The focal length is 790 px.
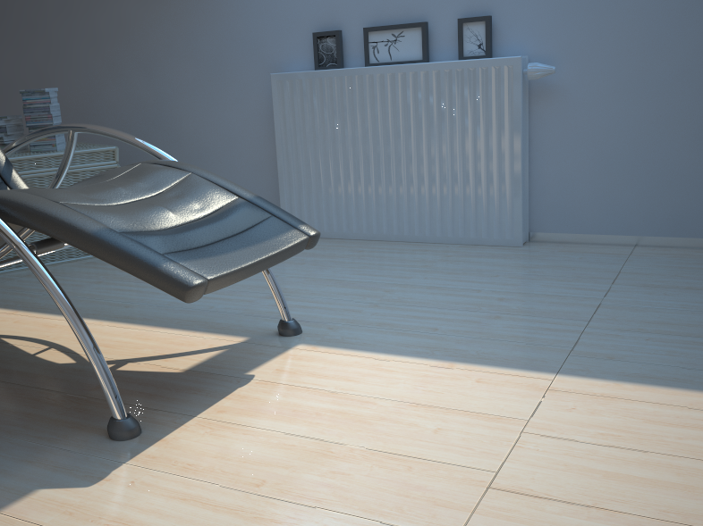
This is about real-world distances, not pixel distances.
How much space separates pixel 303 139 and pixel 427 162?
63 centimetres

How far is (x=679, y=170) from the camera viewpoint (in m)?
3.23

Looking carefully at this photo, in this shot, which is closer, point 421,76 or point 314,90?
point 421,76

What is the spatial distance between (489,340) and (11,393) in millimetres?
1332

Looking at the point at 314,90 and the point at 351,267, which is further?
the point at 314,90

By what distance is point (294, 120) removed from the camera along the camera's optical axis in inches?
149

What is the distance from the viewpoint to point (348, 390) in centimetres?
199

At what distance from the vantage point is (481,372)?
207cm

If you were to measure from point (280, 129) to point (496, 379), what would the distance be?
2162 mm

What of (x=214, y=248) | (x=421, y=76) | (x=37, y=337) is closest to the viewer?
(x=214, y=248)

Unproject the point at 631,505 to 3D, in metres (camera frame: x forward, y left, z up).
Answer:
(1.43, -0.49, -0.43)

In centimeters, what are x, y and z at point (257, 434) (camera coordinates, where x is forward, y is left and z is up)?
(177, 21, -39)

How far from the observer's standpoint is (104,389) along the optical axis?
1.78 meters

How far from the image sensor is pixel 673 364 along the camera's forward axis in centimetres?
206

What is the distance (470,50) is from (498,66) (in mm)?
183

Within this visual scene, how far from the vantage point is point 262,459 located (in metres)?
1.65

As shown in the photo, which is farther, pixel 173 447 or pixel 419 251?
pixel 419 251

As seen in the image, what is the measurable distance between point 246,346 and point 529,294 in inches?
39.7

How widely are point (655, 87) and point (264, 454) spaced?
7.64 ft

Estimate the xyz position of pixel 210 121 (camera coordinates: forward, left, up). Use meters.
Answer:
(4.14, 0.74, 0.74)

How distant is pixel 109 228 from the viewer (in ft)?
6.00

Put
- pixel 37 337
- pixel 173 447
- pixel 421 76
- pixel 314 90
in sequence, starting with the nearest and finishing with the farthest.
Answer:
pixel 173 447
pixel 37 337
pixel 421 76
pixel 314 90

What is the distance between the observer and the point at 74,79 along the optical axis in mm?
4481
